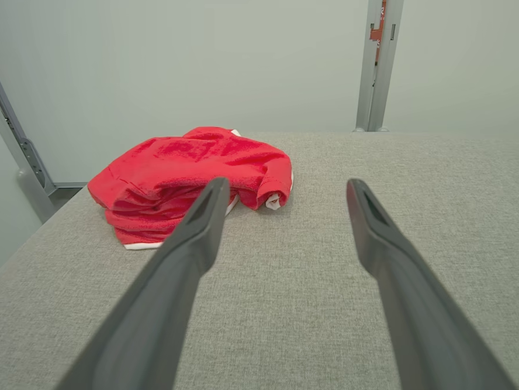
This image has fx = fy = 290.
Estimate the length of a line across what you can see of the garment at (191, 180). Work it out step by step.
True size ≈ 18.6 cm
Opposite edges: (105, 208), (282, 151)
Size in pixels = √((282 - 105)² + (208 - 151)²) = 186 px
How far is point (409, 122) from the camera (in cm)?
77.9
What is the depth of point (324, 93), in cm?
74.8
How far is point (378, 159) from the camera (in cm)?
37.2
